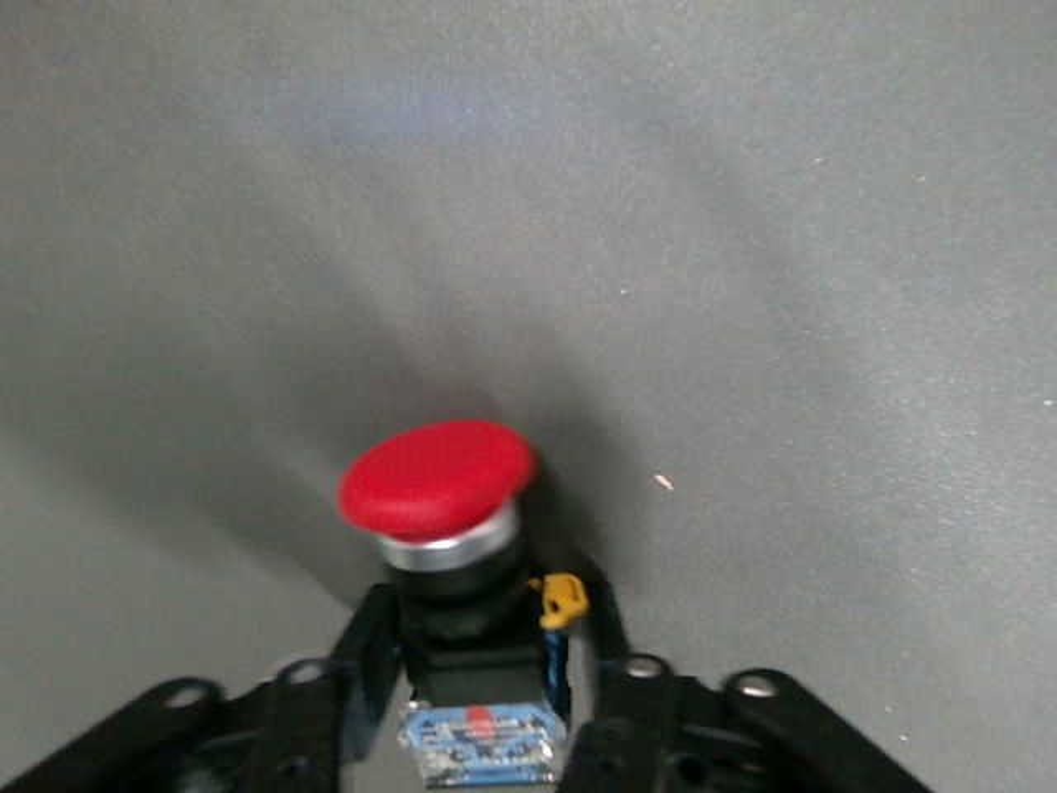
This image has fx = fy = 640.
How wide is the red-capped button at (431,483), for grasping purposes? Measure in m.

Around 0.040 m across.

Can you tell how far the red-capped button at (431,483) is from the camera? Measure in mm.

The camera is 123 mm from the red-capped button at (431,483).

